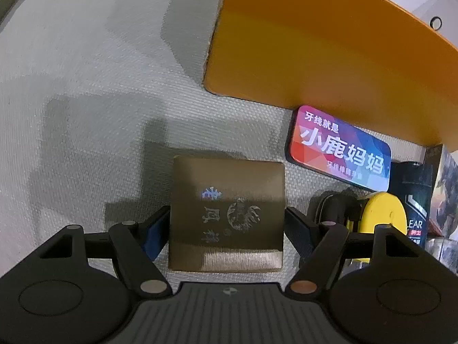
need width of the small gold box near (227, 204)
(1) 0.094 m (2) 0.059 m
2

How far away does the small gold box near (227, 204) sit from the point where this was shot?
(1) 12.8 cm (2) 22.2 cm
1

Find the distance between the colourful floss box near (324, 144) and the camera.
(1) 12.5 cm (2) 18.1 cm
2

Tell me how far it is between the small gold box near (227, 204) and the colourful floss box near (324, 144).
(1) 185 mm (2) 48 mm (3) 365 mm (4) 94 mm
4

